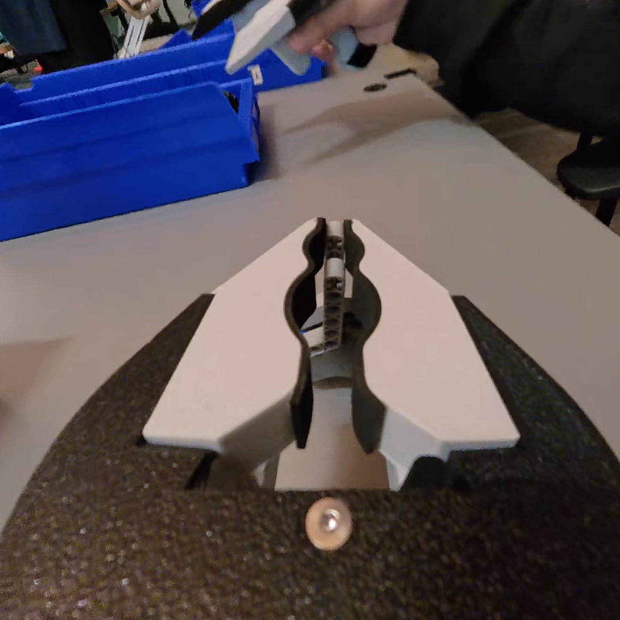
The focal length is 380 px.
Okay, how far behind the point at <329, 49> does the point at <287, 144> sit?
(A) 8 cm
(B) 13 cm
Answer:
A
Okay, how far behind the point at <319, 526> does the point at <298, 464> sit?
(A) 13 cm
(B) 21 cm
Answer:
A
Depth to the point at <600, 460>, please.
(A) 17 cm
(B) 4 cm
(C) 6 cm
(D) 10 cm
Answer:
C
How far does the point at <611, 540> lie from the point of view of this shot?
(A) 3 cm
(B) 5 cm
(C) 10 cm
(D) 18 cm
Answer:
B
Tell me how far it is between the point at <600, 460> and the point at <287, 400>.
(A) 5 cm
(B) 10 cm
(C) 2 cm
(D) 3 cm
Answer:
A
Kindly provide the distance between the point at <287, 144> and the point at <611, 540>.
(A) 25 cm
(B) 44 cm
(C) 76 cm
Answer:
B
